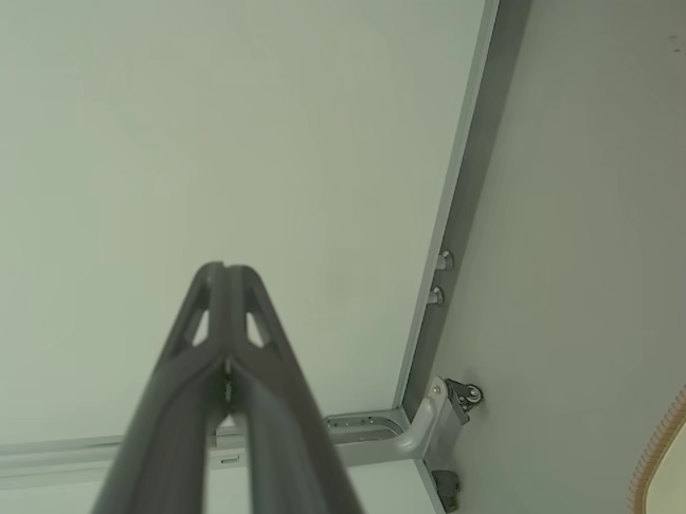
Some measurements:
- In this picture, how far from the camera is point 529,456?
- 35.8 inches
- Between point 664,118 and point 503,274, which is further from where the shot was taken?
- point 503,274
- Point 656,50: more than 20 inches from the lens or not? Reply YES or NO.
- YES
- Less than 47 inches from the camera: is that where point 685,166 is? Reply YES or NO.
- YES
